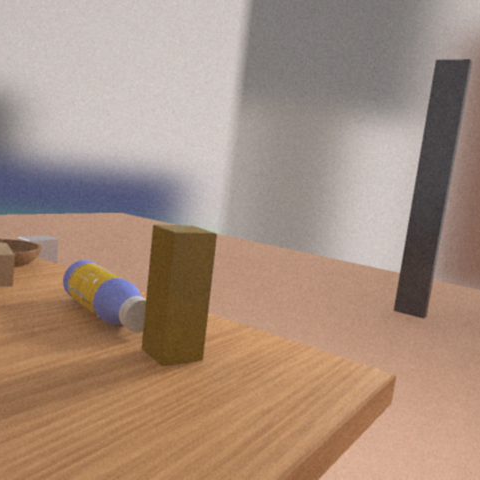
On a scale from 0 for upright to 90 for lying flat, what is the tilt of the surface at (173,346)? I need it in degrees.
Approx. 0°.
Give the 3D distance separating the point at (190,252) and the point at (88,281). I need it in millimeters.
Approx. 152 mm.
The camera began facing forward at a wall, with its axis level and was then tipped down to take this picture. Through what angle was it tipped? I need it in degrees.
Approx. 8°.
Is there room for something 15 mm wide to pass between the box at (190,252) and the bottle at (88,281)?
Yep.
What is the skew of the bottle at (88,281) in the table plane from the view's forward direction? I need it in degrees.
Approx. 40°.
